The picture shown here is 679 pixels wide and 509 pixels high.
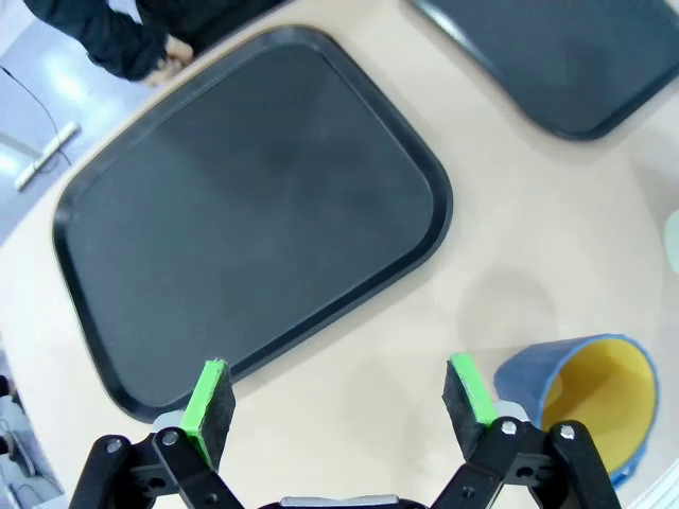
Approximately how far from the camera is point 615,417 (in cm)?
16.9

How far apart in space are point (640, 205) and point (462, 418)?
0.30m

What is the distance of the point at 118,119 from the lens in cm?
142.7

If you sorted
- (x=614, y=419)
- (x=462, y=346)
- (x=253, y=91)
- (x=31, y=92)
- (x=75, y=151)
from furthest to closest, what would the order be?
(x=31, y=92) → (x=75, y=151) → (x=253, y=91) → (x=462, y=346) → (x=614, y=419)

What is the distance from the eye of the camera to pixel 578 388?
22.6 cm

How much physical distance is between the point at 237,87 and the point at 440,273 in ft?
0.82

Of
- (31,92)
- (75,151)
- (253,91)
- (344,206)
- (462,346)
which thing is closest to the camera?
(462,346)

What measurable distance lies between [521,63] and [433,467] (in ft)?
1.18

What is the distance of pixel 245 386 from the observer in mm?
290

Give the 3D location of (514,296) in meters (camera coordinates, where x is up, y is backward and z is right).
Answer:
(-0.027, -0.274, 0.135)

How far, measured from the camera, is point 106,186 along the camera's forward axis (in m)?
0.33

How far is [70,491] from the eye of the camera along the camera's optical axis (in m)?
0.29

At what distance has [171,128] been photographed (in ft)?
1.09

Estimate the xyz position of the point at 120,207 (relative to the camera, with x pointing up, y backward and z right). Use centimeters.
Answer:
(5.2, -32.7, -21.0)

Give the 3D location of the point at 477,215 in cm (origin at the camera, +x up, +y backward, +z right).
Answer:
(3.6, -28.6, 10.9)

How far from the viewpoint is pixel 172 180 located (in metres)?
0.32

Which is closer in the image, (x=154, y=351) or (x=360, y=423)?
(x=360, y=423)

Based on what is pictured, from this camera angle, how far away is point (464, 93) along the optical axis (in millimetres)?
303

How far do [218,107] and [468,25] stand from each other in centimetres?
25.4

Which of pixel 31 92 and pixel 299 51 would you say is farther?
pixel 31 92

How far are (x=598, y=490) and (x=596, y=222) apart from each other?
0.28m

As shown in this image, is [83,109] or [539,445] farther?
[83,109]

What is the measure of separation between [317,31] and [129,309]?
308mm
